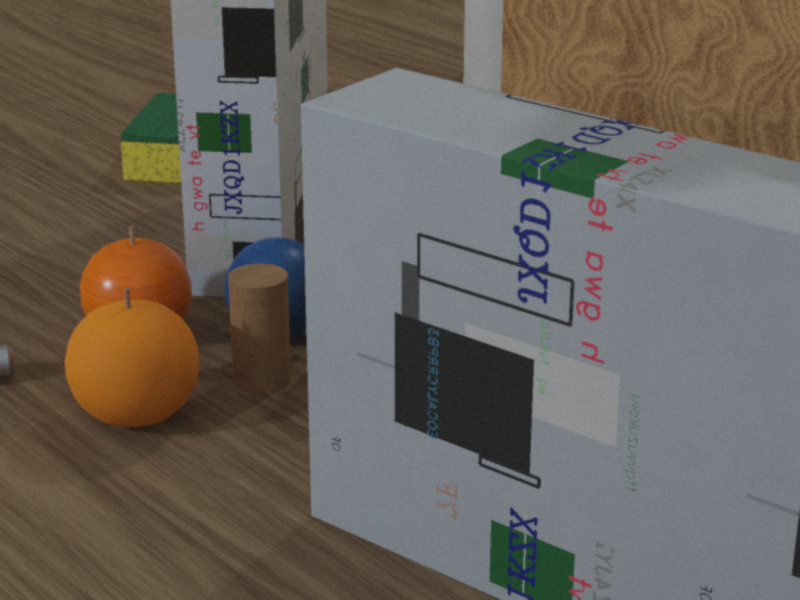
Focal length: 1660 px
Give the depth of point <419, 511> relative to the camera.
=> About 708 mm
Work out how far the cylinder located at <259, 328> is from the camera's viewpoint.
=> About 844 mm
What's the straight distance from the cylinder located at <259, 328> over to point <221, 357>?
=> About 61 mm
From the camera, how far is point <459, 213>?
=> About 637 mm
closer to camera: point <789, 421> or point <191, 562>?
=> Point <789, 421>
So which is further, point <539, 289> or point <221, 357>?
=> Point <221, 357>
